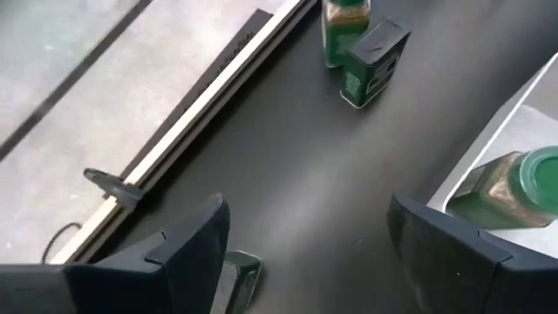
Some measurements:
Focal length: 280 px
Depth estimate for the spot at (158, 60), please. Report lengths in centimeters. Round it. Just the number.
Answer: 145
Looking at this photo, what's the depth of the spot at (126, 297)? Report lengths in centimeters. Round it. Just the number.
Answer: 5
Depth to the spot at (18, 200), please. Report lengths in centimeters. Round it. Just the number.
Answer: 137
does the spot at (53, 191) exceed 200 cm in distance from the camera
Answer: no
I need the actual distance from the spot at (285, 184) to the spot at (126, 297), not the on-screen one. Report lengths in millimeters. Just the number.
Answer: 270
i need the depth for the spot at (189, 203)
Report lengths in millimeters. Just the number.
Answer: 323
